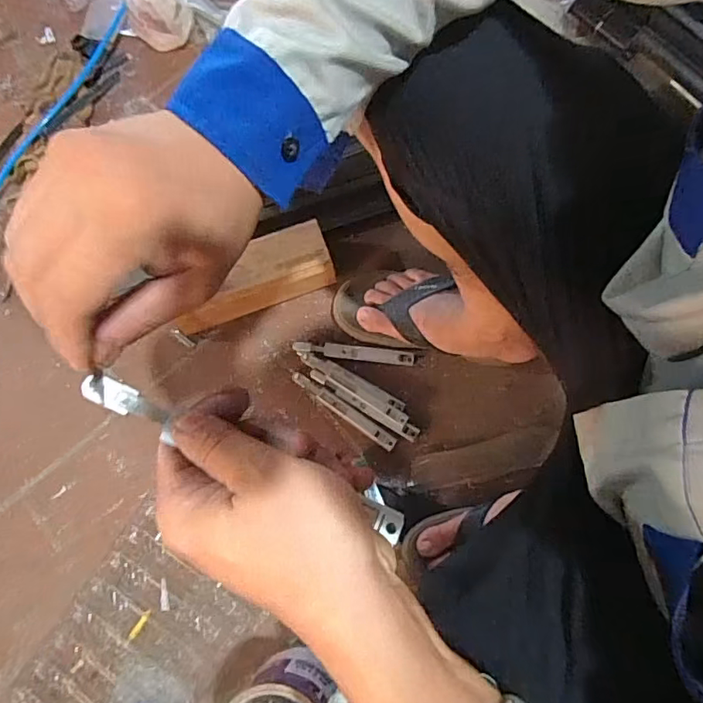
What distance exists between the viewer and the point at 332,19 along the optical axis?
0.26 m

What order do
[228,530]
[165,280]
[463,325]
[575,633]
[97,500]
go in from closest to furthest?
[228,530] < [165,280] < [575,633] < [463,325] < [97,500]

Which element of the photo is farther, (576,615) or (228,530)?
(576,615)

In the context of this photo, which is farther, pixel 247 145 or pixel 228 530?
pixel 247 145

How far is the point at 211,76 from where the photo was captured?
0.847ft

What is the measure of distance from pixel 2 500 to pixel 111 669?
281mm

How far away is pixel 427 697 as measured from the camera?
216 millimetres

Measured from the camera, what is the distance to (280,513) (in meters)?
0.22

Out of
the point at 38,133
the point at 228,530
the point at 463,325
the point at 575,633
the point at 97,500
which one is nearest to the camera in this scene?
the point at 228,530

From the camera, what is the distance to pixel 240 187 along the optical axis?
256 millimetres

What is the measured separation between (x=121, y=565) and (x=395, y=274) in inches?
22.20

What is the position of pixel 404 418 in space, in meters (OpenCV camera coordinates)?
(0.075, 0.095, 0.746)

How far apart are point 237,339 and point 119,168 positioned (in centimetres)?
59.3

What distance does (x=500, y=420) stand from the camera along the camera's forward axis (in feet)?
2.49

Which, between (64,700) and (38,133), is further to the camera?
(38,133)

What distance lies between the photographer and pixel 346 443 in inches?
29.64

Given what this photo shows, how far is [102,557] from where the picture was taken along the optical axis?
2.383 feet

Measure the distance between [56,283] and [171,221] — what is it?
0.174 ft

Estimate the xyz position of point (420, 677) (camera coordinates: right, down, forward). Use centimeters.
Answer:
(2.9, 13.5, 21.6)

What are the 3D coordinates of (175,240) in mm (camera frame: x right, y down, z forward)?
(-76, -48, 228)

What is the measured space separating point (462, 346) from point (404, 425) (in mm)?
140

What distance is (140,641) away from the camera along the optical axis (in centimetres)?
69.8

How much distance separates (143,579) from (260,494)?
2.008 feet
